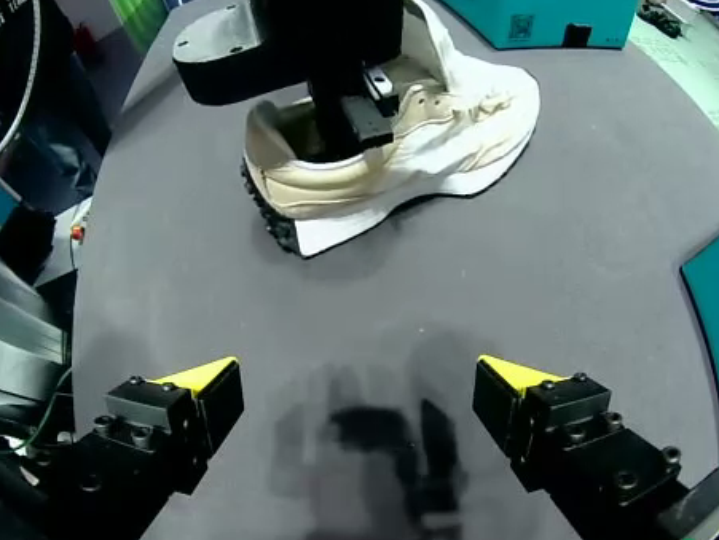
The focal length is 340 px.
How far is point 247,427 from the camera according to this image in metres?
0.226

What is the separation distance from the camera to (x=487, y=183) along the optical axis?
0.269 metres

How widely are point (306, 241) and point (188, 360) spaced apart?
143 millimetres

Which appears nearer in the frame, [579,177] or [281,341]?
[281,341]

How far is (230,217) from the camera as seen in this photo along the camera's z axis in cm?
30.4

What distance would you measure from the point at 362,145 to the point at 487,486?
23.3 centimetres

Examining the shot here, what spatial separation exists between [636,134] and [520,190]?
0.729 ft

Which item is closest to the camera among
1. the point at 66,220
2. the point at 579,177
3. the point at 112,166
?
the point at 579,177

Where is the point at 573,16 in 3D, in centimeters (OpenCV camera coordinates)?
(31.9, -36.2, 31.4)

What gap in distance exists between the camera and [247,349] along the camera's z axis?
0.251 meters

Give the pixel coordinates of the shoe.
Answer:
(399,147)

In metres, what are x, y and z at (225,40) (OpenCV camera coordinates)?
(-0.063, -0.106, 0.122)

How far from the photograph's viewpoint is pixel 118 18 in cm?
241.0

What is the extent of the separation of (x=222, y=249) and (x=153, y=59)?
0.555 m

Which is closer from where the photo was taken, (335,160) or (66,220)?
(335,160)

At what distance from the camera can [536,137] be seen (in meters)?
0.303

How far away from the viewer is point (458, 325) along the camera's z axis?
0.241 meters

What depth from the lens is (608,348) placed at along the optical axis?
0.214 meters
